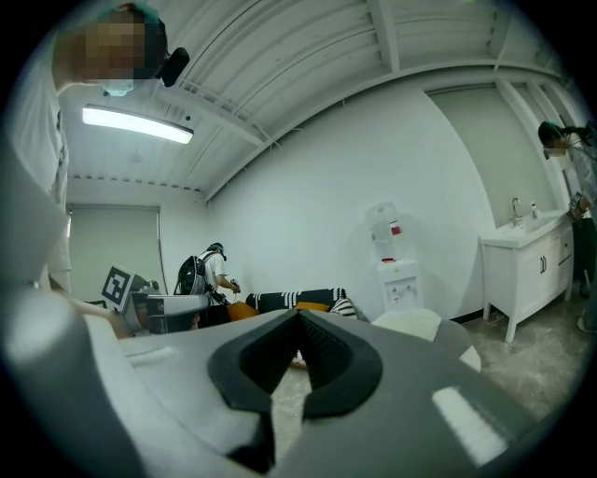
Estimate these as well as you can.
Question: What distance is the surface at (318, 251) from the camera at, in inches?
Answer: approximately 59.3 in

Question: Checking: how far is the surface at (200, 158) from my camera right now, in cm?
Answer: approximately 169.9 cm

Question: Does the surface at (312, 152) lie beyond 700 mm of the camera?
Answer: yes

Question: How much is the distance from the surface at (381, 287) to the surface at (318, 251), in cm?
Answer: approximately 74.4 cm

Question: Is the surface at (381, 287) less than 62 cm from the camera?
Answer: no

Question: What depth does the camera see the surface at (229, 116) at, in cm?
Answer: approximately 118.4 cm

